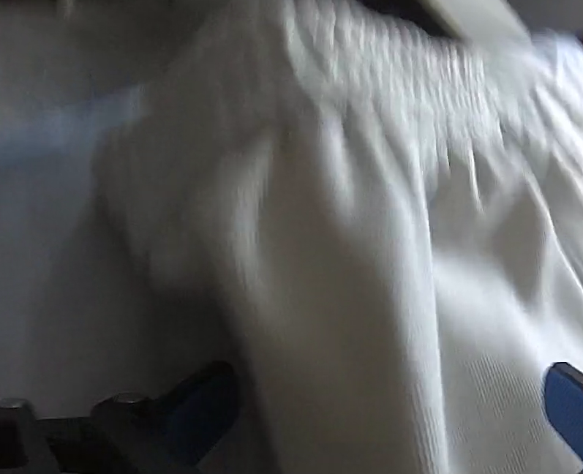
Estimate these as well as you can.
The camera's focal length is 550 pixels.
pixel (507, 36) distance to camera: 994 millimetres
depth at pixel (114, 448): 83 millimetres
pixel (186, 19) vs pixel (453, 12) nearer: pixel (453, 12)
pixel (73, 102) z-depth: 900 millimetres
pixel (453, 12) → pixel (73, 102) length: 704 millimetres
